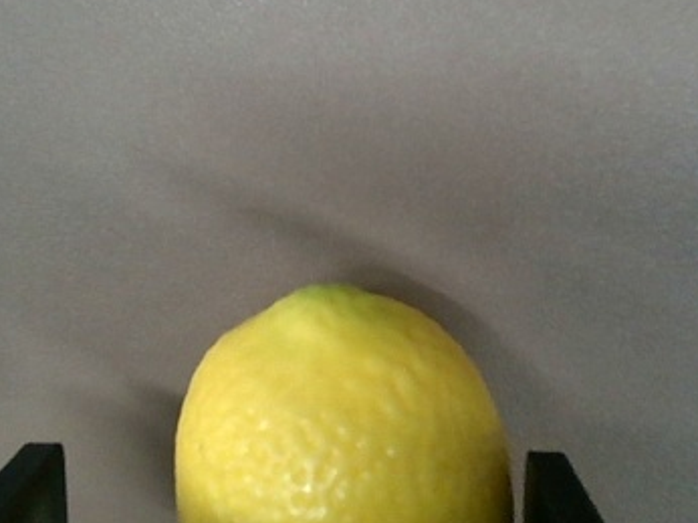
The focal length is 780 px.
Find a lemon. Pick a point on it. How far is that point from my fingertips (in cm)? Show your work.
Where the fingertips would meet: pixel (296, 488), depth ≈ 16.4 cm
Lemon: pixel (345, 501), depth ≈ 12.1 cm
Forward = object depth − fingertip depth = 12.1 − 16.4 = -4.3 cm
Right of the fingertips ≈ 1.0 cm
Down from the fingertips ≈ -1.4 cm
Distance = √(forward² + right² + down²) = √((-4.3)² + 1.0² + (-1.4)²) = 4.6 cm
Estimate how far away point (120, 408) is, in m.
0.179
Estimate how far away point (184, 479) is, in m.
0.138
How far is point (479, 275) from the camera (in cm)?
16.7
